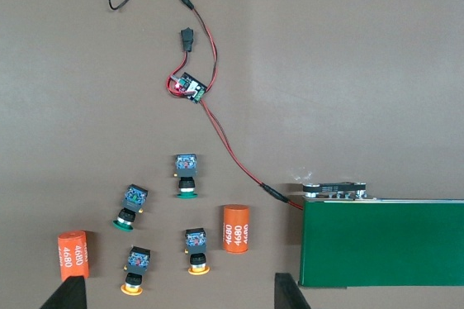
Query: In order to align with the orange cylinder at pixel <72, 241>, should the arm translate left or right?
Result: Left.
Query: How far should the end effector advance along its axis to be level with the orange cylinder at pixel <72, 241>?
Result: About 371mm.
